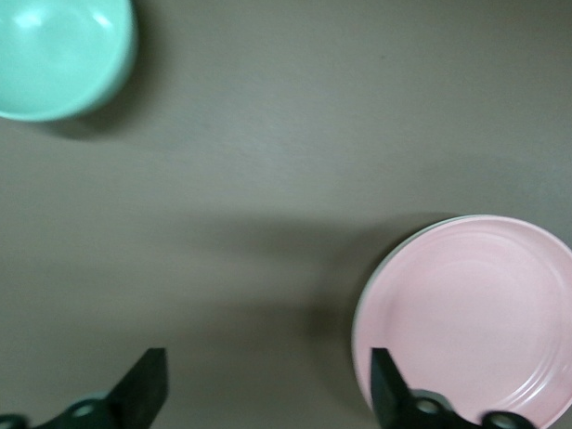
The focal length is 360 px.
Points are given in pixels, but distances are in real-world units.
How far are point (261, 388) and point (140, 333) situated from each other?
115 mm

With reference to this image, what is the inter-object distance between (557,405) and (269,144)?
0.33 metres

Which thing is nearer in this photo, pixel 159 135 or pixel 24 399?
pixel 159 135

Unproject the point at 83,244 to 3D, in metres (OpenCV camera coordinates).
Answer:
(-0.169, 0.025, 0.300)

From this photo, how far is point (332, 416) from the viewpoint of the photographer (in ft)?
1.03

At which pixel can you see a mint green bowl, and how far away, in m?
(52, 50), 0.274 m

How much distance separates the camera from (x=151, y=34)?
28.3 cm

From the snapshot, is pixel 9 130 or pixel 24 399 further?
pixel 24 399

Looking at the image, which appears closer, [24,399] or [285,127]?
[285,127]

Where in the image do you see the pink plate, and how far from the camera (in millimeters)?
(474, 319), 300 millimeters

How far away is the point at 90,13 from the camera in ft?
0.90

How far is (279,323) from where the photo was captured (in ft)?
1.01

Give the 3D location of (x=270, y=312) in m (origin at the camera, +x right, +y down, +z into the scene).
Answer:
(-0.013, 0.084, 0.306)

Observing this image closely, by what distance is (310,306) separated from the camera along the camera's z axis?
30.6 centimetres

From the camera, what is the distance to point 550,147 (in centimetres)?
29.2

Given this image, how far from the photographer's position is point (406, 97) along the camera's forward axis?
11.38 inches

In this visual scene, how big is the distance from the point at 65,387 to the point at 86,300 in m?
0.08

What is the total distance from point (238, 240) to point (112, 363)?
155mm

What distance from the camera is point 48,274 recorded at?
0.993 ft
